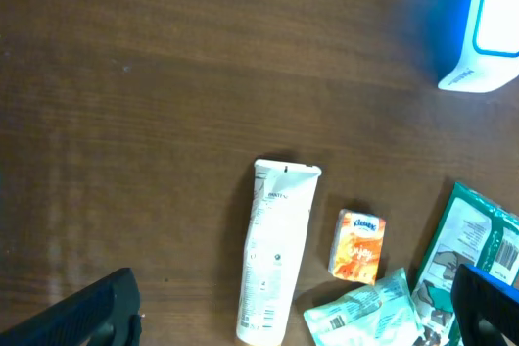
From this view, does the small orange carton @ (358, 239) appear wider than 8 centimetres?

No.

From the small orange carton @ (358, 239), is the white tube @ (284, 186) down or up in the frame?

up

